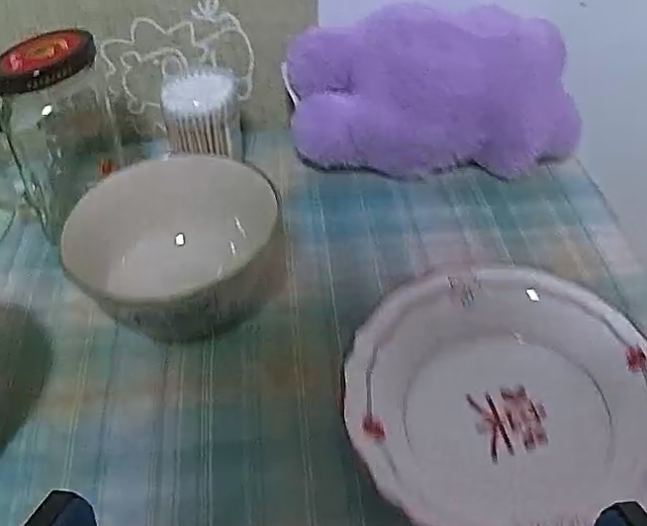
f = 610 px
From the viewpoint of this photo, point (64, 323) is 36.6 cm away.
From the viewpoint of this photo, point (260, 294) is 37.8 cm away.
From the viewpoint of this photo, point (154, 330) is 31.8 cm away.
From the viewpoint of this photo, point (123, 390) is 32.9 cm away.
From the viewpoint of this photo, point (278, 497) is 28.1 cm away.
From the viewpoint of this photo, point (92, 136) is 37.0 cm away.
